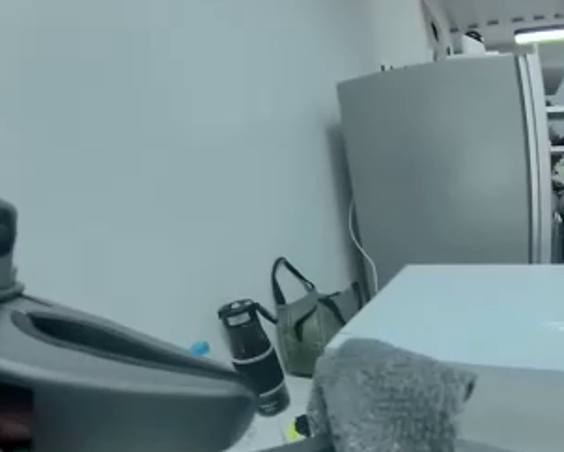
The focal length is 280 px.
(1) Measure the straight-line distance from the spot at pixel (191, 172) to the spot at pixel (169, 213). (in millimetres) Tell me briefly.
Solution: They're about 103 millimeters apart.
(2) Measure the straight-line distance from the spot at pixel (303, 374) to the spot at pixel (338, 268). (in millimetres) Tell me briefly.
Solution: They're about 394 millimeters apart.
(3) Measure the straight-line distance from the spot at pixel (141, 161) to the spot at pixel (404, 154). (in millimetres) Tell me briefly.
Solution: They're about 640 millimeters apart.
(4) For my depth test, please say which of the spot at pixel (169, 213) and the spot at pixel (338, 268) is the farther object. Tell me briefly.
Solution: I think the spot at pixel (338, 268).
(5) Say the depth of the spot at pixel (141, 161). (in millimetres) Tell me briefly.
Solution: 575 millimeters.
(6) From where the camera stands, is the spot at pixel (404, 154) or the spot at pixel (303, 374) closer? Tell me briefly.
Solution: The spot at pixel (303, 374) is nearer.
(7) What's the distance from my viewpoint to the spot at pixel (488, 129)? (in millimetres) Tell me briefly.
Solution: The depth is 610 millimeters.
(8) What's the camera's distance to the spot at pixel (191, 172)? (in millimetres) Tell me briefly.
Solution: The camera is 644 millimeters from the spot at pixel (191, 172).
